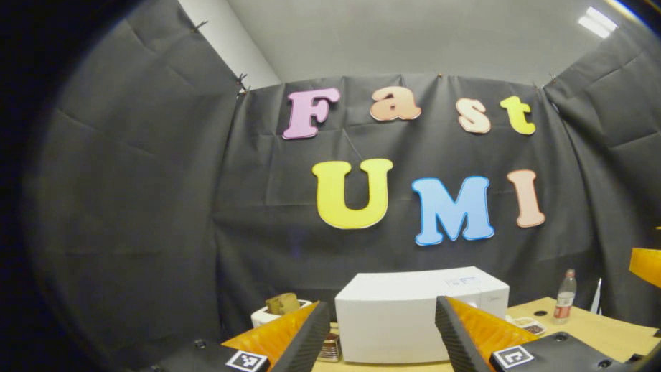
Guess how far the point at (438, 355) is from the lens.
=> Around 39.9 centimetres
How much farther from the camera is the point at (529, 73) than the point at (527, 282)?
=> Around 96.5 centimetres
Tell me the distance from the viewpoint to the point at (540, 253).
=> Around 68.1 centimetres
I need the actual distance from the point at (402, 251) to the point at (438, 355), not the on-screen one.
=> Around 52.1 centimetres
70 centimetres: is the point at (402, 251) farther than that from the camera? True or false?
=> True
